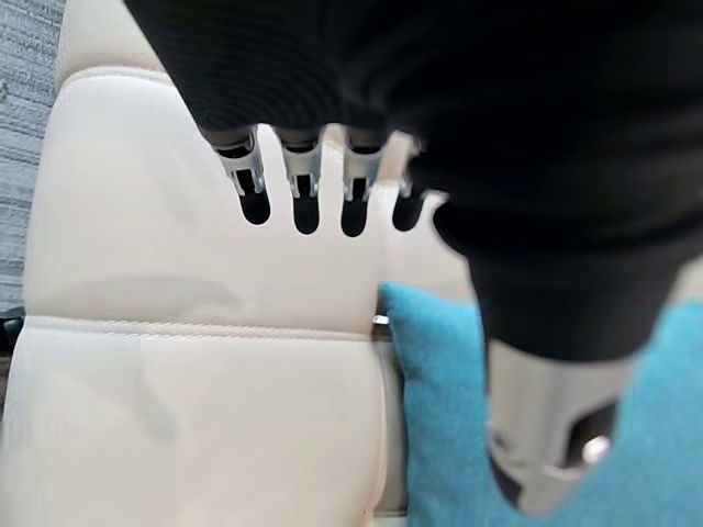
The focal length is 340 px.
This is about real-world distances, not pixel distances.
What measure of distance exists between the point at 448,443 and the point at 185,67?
33.2 cm

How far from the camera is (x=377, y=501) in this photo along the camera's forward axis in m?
0.33

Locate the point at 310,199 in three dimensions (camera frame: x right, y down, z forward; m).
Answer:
(-0.024, -0.042, 0.173)

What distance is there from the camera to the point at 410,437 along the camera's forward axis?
344 millimetres

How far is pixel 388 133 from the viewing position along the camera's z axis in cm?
11.0

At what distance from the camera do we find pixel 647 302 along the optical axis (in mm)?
58

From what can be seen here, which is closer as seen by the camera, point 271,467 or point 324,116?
point 324,116

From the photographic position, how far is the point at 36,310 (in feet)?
0.74

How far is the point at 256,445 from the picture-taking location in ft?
0.84

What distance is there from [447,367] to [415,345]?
3.5 centimetres

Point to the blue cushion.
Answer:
(439, 439)

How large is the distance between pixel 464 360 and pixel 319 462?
0.15 metres

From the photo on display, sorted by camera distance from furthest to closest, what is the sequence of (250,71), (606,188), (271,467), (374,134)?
1. (271,467)
2. (374,134)
3. (250,71)
4. (606,188)

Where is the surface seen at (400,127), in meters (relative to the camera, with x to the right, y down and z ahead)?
(0.008, -0.029, 0.064)

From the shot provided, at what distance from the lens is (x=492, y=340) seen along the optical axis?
0.07 meters

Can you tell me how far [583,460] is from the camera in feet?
0.25

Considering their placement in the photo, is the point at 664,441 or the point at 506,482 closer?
the point at 506,482

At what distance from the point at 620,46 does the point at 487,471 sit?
33.2 cm
